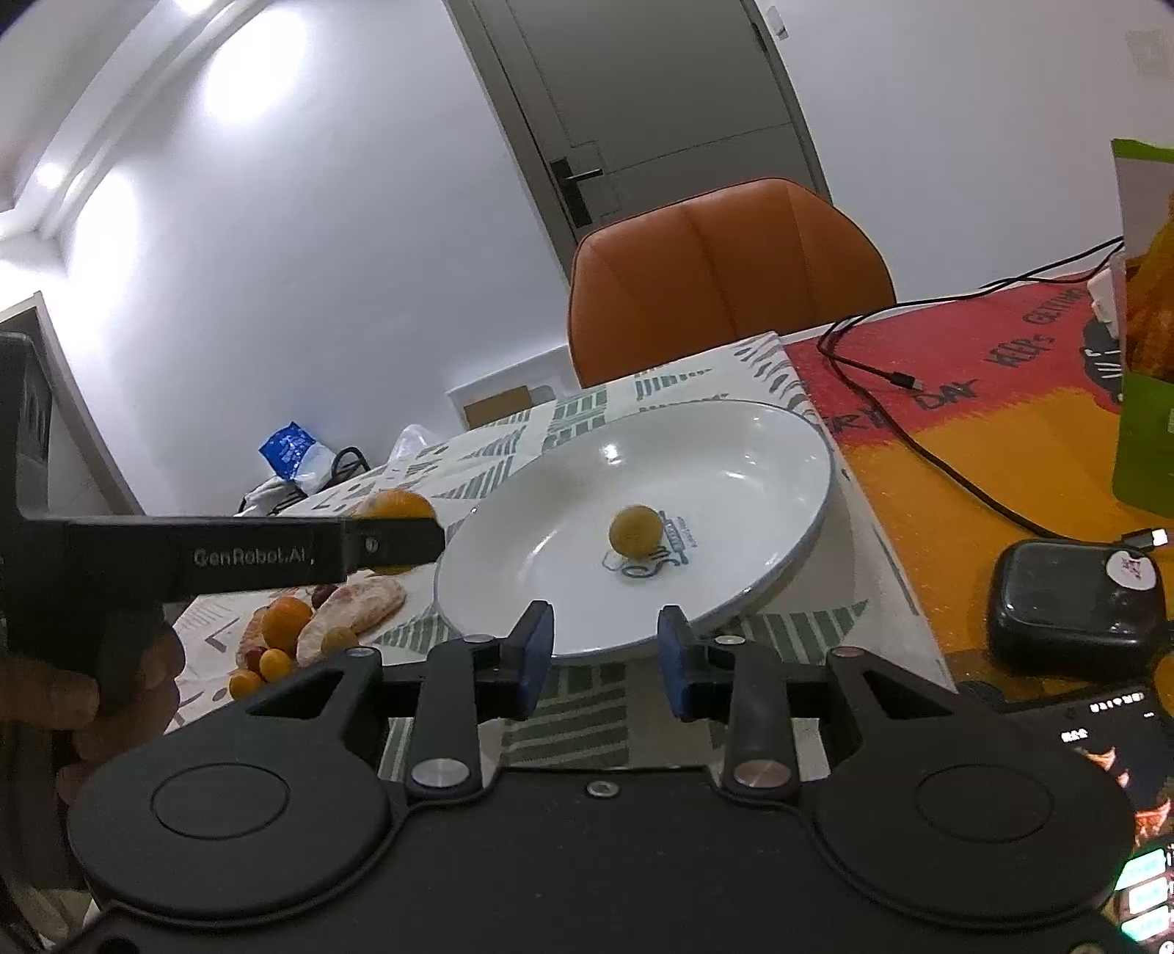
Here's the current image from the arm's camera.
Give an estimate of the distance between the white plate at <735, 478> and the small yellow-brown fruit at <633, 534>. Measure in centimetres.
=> 7.0
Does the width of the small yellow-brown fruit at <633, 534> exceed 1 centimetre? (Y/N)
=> Y.
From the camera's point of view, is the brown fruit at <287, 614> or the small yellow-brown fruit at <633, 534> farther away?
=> brown fruit
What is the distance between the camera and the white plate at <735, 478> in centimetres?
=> 29.7
